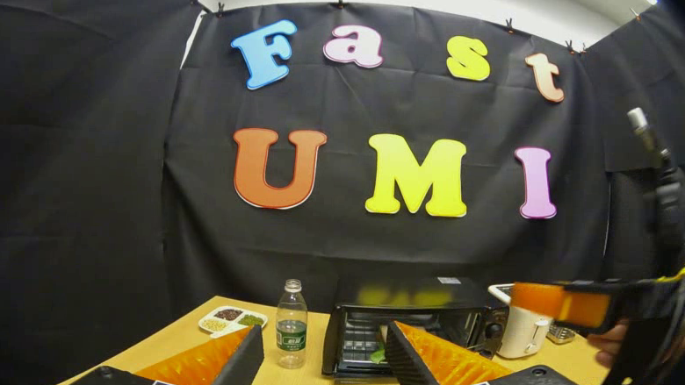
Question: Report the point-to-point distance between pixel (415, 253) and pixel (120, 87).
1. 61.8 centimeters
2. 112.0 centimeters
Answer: 2

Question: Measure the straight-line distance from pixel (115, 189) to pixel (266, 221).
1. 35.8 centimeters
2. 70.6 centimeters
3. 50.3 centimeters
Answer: 3

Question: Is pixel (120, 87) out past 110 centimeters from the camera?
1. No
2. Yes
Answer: 1

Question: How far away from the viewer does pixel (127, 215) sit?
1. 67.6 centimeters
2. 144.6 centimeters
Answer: 1

